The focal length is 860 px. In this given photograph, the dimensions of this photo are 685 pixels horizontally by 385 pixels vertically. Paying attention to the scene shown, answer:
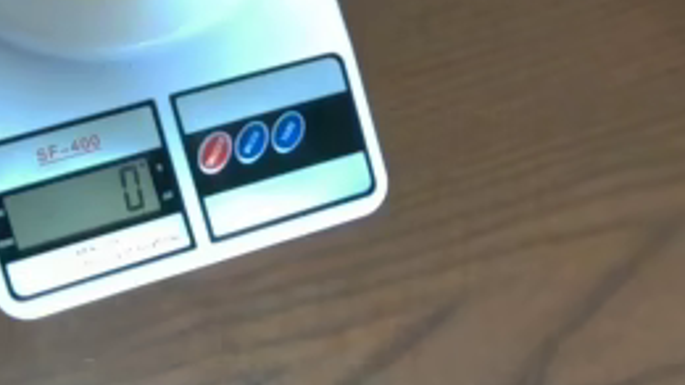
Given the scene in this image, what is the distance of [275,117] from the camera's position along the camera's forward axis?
0.320 metres

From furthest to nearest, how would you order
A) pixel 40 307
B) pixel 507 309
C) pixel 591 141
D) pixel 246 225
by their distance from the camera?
pixel 591 141 → pixel 507 309 → pixel 246 225 → pixel 40 307

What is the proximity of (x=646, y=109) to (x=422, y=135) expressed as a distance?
0.106m

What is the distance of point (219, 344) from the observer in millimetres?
319

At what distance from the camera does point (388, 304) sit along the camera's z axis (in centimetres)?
34.3

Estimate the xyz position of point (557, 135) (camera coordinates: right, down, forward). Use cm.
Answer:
(8.9, -2.3, 37.9)

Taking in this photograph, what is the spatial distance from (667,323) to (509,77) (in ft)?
0.407

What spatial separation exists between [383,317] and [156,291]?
9.0 cm

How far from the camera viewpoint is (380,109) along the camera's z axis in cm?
35.6

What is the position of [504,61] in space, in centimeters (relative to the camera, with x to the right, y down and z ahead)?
(6.6, -5.4, 37.7)

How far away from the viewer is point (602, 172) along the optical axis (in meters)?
0.383

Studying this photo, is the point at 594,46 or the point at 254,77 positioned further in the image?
the point at 594,46

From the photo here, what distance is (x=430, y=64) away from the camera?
36.6 cm

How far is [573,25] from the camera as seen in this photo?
39.1cm

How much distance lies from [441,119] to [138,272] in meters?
0.142

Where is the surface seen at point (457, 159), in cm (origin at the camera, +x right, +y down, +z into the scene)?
(4.5, -1.3, 36.3)

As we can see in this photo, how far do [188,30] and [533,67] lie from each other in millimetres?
157

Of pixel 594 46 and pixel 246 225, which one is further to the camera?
pixel 594 46

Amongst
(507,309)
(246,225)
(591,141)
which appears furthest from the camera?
(591,141)

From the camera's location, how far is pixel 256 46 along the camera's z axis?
1.045 ft

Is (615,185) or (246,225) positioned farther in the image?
(615,185)

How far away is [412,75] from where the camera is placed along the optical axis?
363 mm
